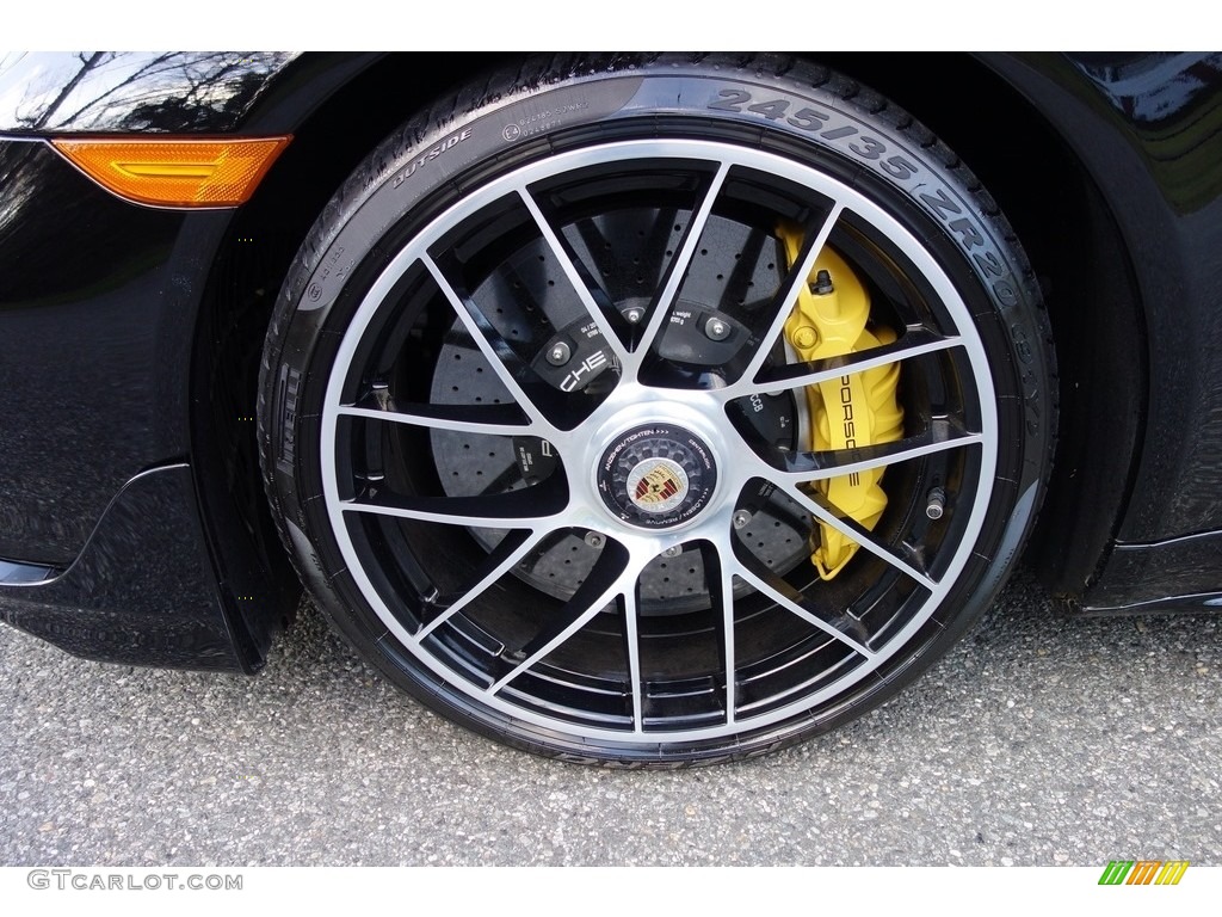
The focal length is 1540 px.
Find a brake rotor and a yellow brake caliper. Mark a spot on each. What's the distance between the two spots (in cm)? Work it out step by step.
Brake rotor: at (573, 551), depth ≈ 148.0 cm
Yellow brake caliper: at (846, 394), depth ≈ 134.1 cm
Offset in the image plane ≈ 28.2 cm
Depth offset = 148.0 - 134.1 = 13.9 cm
Distance = √(offset in the image plane² + depth offset²) = √(28.2² + 13.9²) = 31.4 cm
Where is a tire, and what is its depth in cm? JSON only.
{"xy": [645, 374], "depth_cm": 127.6}
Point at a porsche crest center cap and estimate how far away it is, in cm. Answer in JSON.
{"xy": [656, 475], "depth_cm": 128.7}
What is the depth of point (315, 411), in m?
1.264
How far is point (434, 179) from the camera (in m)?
1.202
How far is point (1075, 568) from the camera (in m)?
1.385
